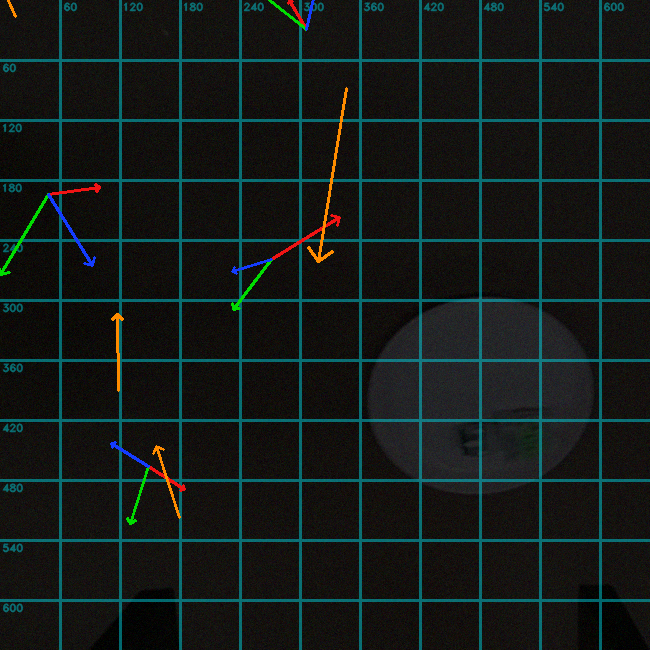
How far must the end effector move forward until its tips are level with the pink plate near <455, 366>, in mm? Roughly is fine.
The remaining forward travel before the fingers are even with the pink plate near <455, 366> is 401 mm.

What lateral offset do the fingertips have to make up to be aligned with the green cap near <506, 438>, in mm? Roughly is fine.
Relative to the jaws, the side-to-side position of the green cap near <506, 438> is 84 mm right.

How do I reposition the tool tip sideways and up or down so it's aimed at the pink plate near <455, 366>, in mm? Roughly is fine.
Pointing the fingers straight at the pink plate near <455, 366> calls for a shift of 41 mm right and 0 mm up.

